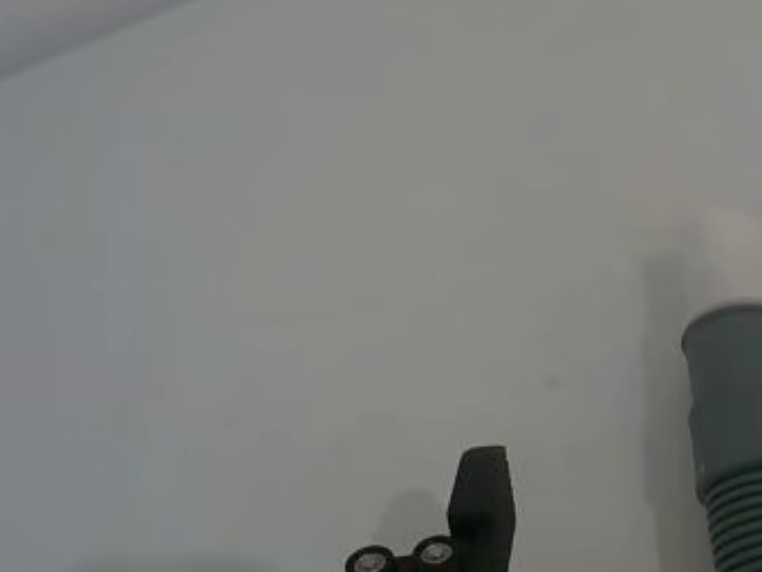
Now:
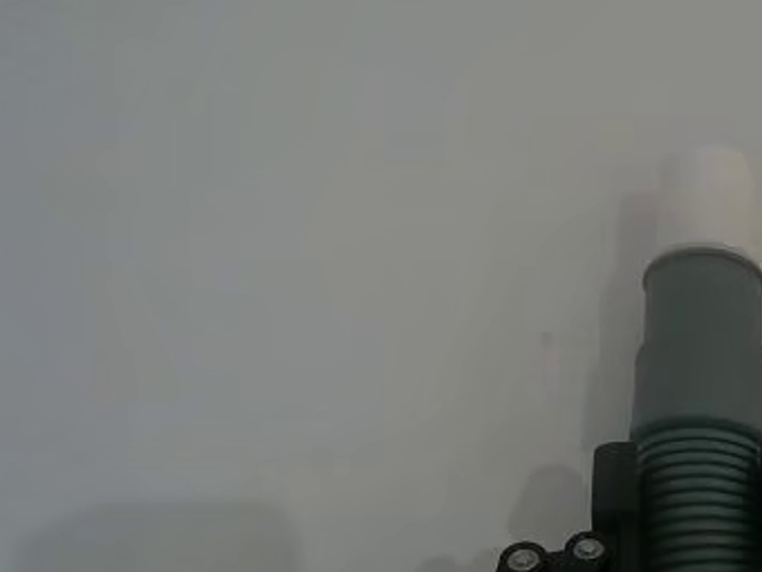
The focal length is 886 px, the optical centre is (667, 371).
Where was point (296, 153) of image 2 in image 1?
[314, 210]
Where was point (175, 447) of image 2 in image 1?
[201, 487]
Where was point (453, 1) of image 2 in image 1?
[461, 67]
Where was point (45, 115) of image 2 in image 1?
[79, 176]
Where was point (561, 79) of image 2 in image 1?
[562, 139]
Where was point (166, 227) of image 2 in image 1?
[192, 280]
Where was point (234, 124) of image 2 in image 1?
[255, 183]
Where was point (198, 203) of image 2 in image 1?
[222, 257]
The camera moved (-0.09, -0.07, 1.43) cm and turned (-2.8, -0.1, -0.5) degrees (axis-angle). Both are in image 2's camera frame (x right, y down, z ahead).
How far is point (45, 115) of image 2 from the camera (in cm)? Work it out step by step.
Same point in image 1: (79, 176)
Lens distortion: too large to triangulate
Estimated depth ≈ 26.0 cm
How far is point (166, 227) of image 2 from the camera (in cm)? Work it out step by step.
Same point in image 1: (192, 280)
Lens distortion: small
With the camera's turn undone = (192, 280) rotated by (2.8, 0.1, 0.5) degrees = (192, 232)
Disparity in x = 192 − 166 = 26 px
Pixels from centre = 192 − 667 = -475 px
Depth = (focal length × move right − pixels from centre × move ahead) ÷ disparity = (886 × (-0.09) − (-475) × 1.43) ÷ 26 = (-79.74 − (-679.25)) ÷ 26 = 599.51 ÷ 26 = 23.1 cm
